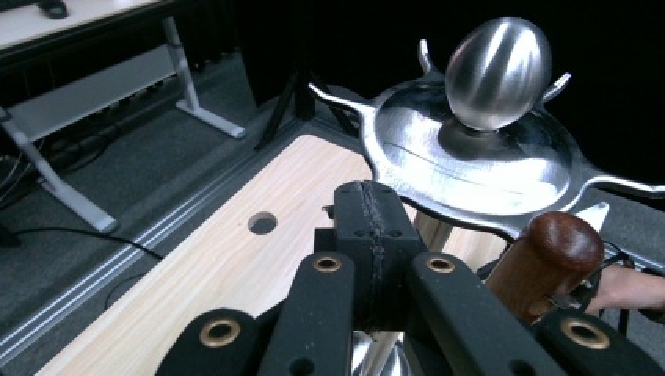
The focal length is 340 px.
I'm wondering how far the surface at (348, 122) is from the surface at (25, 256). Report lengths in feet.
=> 4.8 ft
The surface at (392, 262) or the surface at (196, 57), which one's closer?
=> The surface at (392, 262)
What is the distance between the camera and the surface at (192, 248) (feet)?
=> 1.8 ft
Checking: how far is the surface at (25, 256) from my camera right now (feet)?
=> 4.1 ft
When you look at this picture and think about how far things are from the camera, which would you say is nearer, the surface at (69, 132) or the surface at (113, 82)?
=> The surface at (113, 82)
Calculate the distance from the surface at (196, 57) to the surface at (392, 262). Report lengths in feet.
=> 8.1 ft
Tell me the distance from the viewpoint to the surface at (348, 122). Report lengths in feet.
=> 5.8 ft
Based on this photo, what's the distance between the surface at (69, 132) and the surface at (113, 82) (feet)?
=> 1.6 ft
